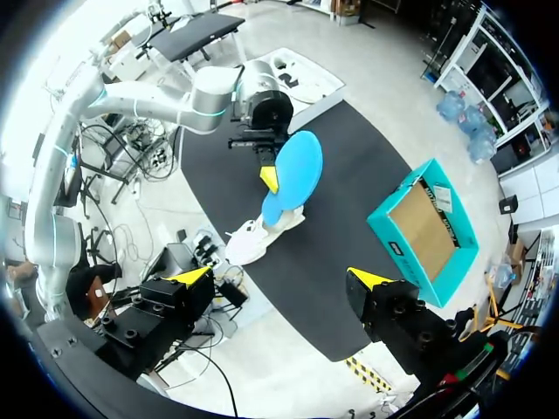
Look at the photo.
[request] Who's closer to the camera, the spot at pixel 169,66 or the spot at pixel 217,251?
[reply] spot at pixel 217,251
[request] closer one? the spot at pixel 344,307 / the spot at pixel 389,123
[reply] spot at pixel 344,307
[request] Any idea how far the spot at pixel 413,264 is from the spot at pixel 169,66 (m)? Digits only.
[reply] 3.55
[request] the depth at the spot at pixel 184,83 (m)? Digits only.
[reply] 1.74
[request] Give an estimate of the distance between the spot at pixel 325,276 and the spot at pixel 344,307. [m] Digits only.
[reply] 0.14
[request] Distance from the spot at pixel 389,123 to the spot at pixel 217,251 (m)? Digits only.
[reply] 1.88
[request] Which sits closer to the camera, the spot at pixel 325,276 or the spot at pixel 413,264, in this frame?
[reply] spot at pixel 413,264
